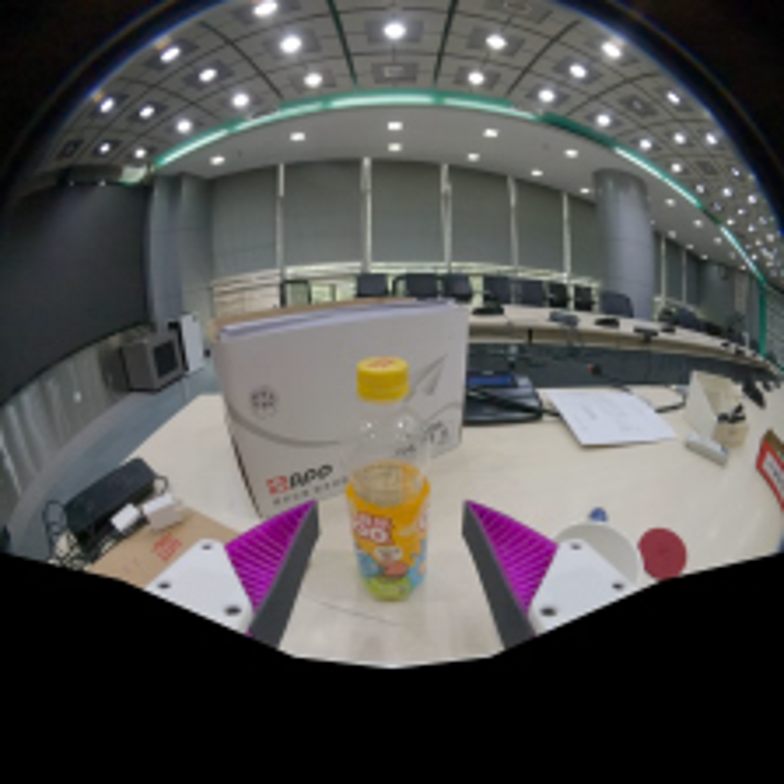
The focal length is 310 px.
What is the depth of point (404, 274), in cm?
449.7
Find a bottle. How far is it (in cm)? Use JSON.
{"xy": [386, 449], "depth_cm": 17.6}
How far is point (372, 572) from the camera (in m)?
0.216
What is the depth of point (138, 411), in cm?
232.4
